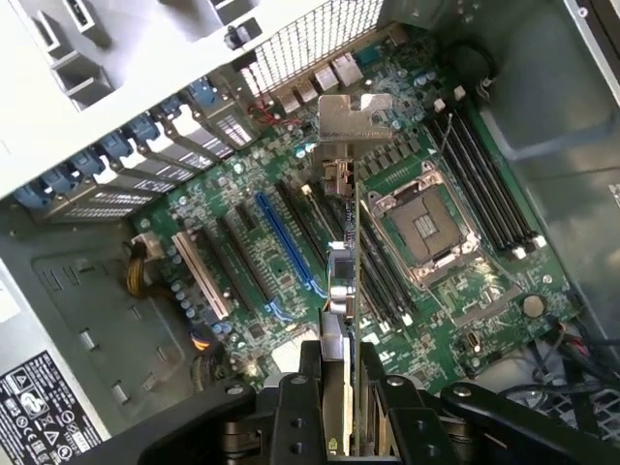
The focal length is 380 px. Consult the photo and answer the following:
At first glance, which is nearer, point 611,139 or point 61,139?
point 61,139

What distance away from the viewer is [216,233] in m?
0.35

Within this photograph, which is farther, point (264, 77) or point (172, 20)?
point (172, 20)

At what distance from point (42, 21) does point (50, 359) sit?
0.999 feet

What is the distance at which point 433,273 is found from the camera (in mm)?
338

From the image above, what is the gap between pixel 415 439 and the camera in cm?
7.6

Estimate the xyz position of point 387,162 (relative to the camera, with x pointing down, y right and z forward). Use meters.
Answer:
(-0.066, 0.068, 0.335)

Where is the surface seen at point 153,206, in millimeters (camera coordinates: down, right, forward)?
(-28, -144, 351)

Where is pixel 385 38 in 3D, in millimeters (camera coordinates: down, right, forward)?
(-172, 65, 327)

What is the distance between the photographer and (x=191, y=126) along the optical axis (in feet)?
0.79

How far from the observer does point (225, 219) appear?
0.34 metres

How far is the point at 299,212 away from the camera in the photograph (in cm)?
33.9

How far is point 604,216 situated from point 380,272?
0.557 feet

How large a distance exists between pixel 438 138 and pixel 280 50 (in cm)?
16.9

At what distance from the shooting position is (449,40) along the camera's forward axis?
319 millimetres

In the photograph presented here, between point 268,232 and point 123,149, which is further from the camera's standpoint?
point 268,232

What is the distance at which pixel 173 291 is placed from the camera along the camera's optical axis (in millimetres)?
348

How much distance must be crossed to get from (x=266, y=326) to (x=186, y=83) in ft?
0.75

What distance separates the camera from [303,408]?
91mm

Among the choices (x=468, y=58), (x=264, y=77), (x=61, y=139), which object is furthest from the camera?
(x=468, y=58)

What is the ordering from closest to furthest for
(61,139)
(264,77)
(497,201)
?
(61,139), (264,77), (497,201)

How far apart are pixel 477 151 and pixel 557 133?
79mm
